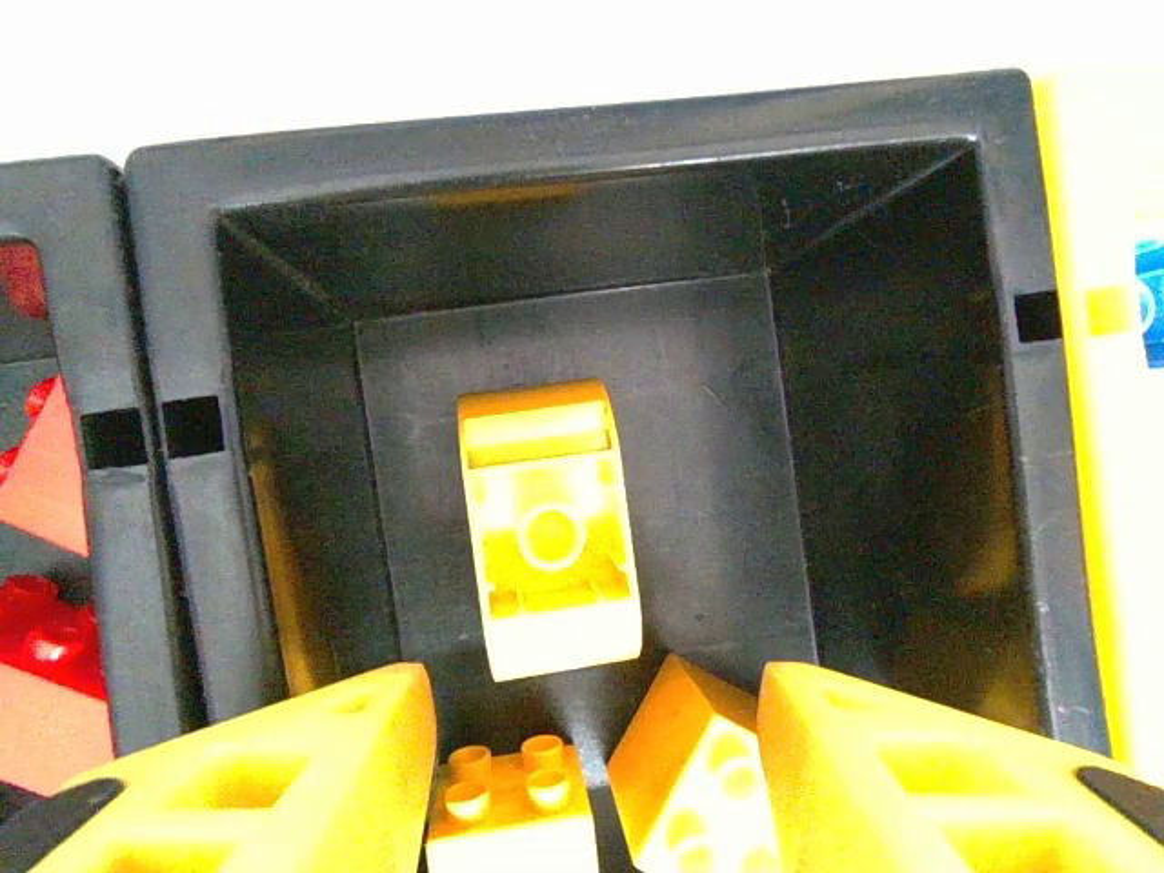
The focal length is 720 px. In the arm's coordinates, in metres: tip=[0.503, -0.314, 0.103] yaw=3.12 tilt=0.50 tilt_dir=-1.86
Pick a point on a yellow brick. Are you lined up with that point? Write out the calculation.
Yellow brick: pixel (546, 546)
Spot straight below the gripper: (560, 622)
Offset right in the picture ≈ -0.002 m
Offset up in the picture ≈ 0.014 m
Picture right, in the arm's axes = (cos(yaw), sin(yaw)) = (cos(3.12), sin(3.12)) = (-1.000, 0.022)
Picture up, in the arm's axes = (-sin(yaw), cos(yaw)) = (-0.022, -1.000)
Move = offset right × picture right + offset up × picture up = -0.002 × (-1.000, 0.022) + 0.014 × (-0.022, -1.000) = (0.002, -0.014) m
Target = tip + move = (0.503, -0.314) + (0.002, -0.014) = (0.505, -0.328) m
Distance to move = √(0.002² + (-0.014)²) = 0.014 m
Lined up (within 0.02 m)? 0.014 < 0.02, so yes
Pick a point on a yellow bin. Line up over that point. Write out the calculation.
Yellow bin: pixel (1101, 219)
Spot straight below the gripper: (560, 622)
Offset right in the picture ≈ 0.071 m
Offset up in the picture ≈ 0.064 m
Picture right, in the arm's axes = (cos(yaw), sin(yaw)) = (cos(3.12), sin(3.12)) = (-1.000, 0.022)
Picture up, in the arm's axes = (-sin(yaw), cos(yaw)) = (-0.022, -1.000)
Move = offset right × picture right + offset up × picture up = 0.071 × (-1.000, 0.022) + 0.064 × (-0.022, -1.000) = (-0.072, -0.062) m
Target = tip + move = (0.503, -0.314) + (-0.072, -0.062) = (0.431, -0.376) m
Distance to move = √((-0.072)² + (-0.062)²) = 0.095 m
Already lined up (within 0.02 m)? 0.095 ≥ 0.02, so no
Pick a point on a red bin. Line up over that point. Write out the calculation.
Red bin: pixel (155, 546)
Spot straight below the gripper: (560, 622)
Offset right in the picture ≈ -0.054 m
Offset up in the picture ≈ 0.022 m
Picture right, in the arm's axes = (cos(yaw), sin(yaw)) = (cos(3.12), sin(3.12)) = (-1.000, 0.022)
Picture up, in the arm's axes = (-sin(yaw), cos(yaw)) = (-0.022, -1.000)
Move = offset right × picture right + offset up × picture up = -0.054 × (-1.000, 0.022) + 0.022 × (-0.022, -1.000) = (0.054, -0.023) m
Target = tip + move = (0.503, -0.314) + (0.054, -0.023) = (0.557, -0.337) m
Distance to move = √(0.054² + (-0.023)²) = 0.059 m
Already lined up (within 0.02 m)? 0.059 ≥ 0.02, so no
